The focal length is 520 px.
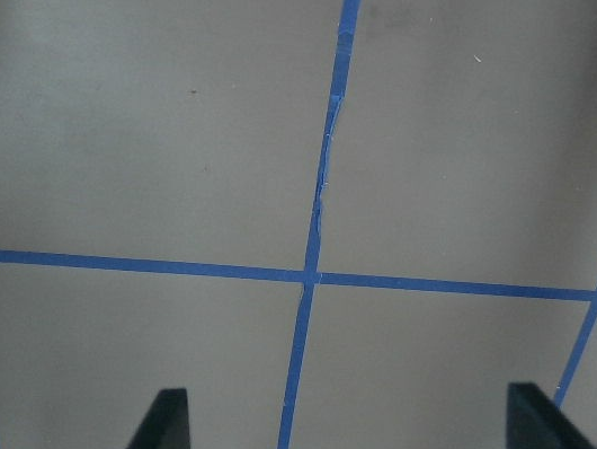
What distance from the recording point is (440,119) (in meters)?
0.35

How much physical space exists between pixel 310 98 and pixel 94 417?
12.33 inches

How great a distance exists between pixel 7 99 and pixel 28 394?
23.5cm

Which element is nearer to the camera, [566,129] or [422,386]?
[566,129]

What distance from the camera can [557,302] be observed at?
42.0cm

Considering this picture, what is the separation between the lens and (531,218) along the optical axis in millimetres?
386

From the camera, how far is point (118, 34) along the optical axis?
31.5 centimetres

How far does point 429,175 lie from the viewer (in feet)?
1.20

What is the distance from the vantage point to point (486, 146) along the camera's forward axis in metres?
0.36

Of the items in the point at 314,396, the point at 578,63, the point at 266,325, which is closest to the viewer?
the point at 578,63

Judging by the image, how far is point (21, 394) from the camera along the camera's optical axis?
0.42 meters

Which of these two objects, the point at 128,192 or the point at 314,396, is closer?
the point at 128,192

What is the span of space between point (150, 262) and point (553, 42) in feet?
1.02

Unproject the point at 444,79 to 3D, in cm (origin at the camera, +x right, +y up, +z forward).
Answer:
(9.6, 9.5, 33.9)

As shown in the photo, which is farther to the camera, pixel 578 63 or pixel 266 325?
pixel 266 325

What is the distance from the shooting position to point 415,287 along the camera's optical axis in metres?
0.40

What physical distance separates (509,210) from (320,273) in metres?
0.15

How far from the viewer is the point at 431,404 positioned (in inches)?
17.91

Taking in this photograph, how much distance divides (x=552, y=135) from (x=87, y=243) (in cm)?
33.5

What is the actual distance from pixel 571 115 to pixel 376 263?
170mm

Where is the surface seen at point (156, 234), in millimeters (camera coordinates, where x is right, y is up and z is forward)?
(-101, -7, 371)

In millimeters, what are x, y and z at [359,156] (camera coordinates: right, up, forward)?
(42, 47, 358)

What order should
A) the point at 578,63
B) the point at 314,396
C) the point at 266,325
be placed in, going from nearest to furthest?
the point at 578,63
the point at 266,325
the point at 314,396
